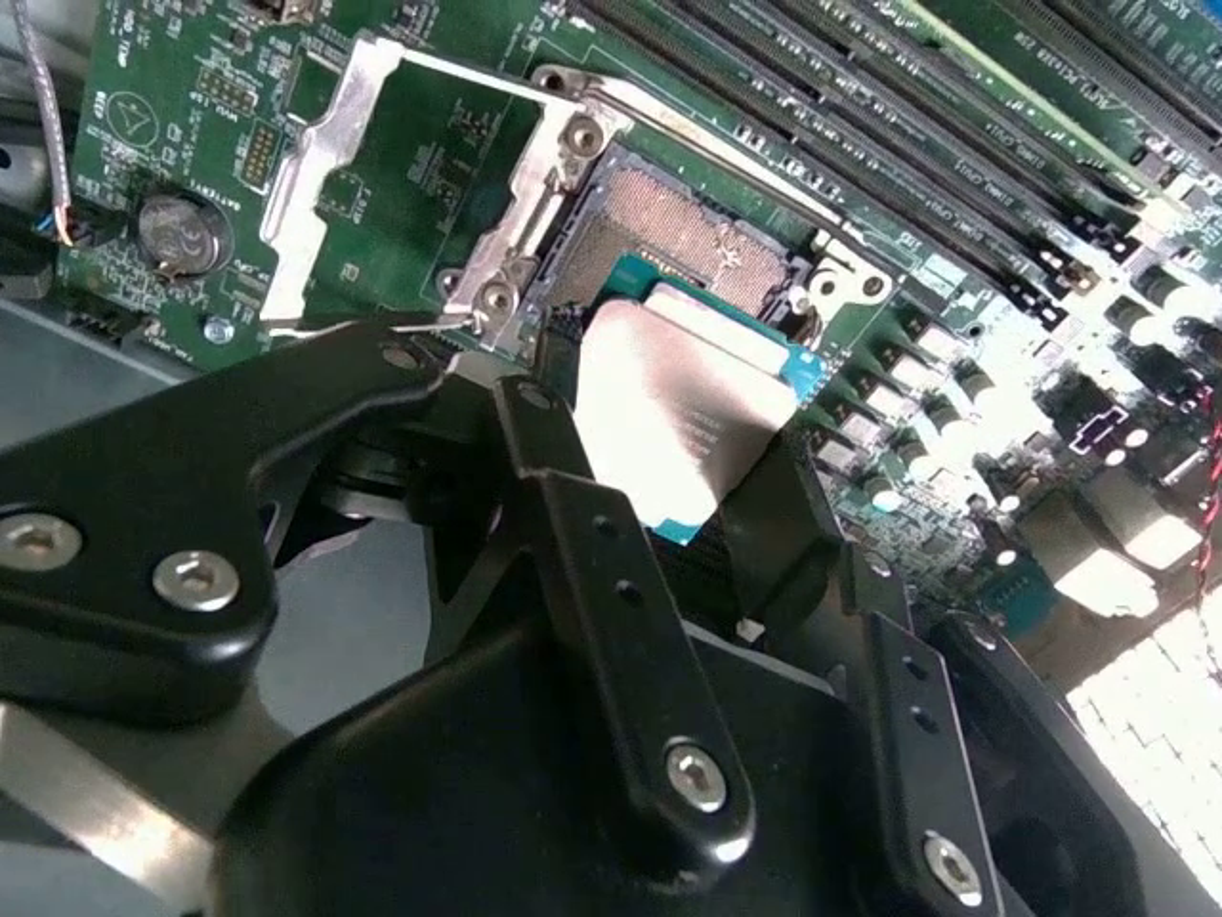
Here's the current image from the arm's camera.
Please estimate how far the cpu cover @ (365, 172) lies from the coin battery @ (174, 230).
About 51 millimeters.
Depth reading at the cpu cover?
About 185 millimeters.
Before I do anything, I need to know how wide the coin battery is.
About 24 millimeters.
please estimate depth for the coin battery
About 189 millimeters.
